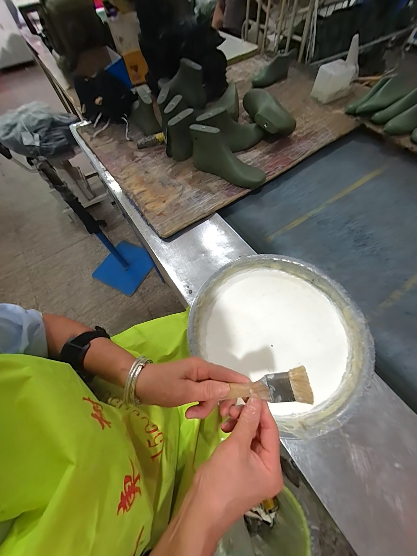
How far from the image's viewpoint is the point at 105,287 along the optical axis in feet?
4.478

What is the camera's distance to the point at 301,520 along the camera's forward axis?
0.618m

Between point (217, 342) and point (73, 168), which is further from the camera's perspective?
point (73, 168)

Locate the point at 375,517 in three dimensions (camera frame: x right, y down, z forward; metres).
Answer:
(0.269, 0.387, 0.328)

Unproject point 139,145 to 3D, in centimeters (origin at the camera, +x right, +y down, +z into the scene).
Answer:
(-28.1, -53.6, 82.3)

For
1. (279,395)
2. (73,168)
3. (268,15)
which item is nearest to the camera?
(279,395)

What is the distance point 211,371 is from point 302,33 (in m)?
1.601

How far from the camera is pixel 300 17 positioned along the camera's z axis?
101.6cm

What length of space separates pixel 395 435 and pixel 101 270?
1.546 metres

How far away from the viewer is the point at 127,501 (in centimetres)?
18.5

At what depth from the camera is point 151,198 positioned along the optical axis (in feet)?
2.239

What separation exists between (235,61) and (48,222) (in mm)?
1734

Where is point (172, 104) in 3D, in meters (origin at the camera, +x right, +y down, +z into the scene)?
(-0.125, -0.595, 0.694)

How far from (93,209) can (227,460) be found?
193.0 centimetres

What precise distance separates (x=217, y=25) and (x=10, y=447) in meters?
2.366

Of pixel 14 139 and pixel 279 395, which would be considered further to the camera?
pixel 14 139

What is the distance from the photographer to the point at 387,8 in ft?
3.613

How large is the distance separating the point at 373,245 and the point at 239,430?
0.633 metres

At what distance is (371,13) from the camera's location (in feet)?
3.667

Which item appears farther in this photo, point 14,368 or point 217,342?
point 217,342

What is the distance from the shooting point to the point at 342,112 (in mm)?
841

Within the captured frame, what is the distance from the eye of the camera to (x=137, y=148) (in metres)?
0.834

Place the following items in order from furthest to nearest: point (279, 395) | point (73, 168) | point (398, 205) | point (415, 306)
point (73, 168) > point (398, 205) > point (415, 306) > point (279, 395)
